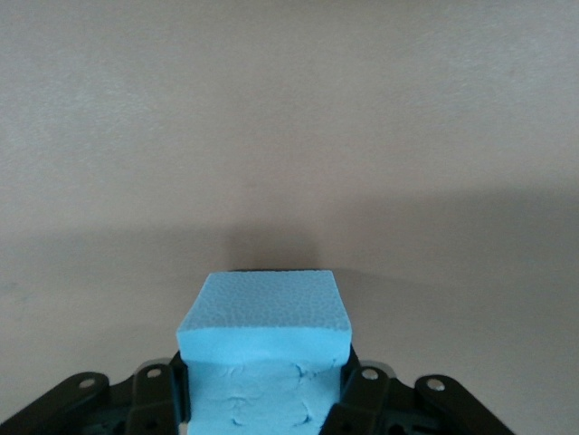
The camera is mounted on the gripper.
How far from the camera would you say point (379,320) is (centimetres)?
18.3
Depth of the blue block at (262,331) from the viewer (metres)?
0.118
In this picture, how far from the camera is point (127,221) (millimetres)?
178
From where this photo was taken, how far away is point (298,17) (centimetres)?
15.8
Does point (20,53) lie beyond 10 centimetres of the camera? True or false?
true
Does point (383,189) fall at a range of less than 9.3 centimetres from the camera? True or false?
false
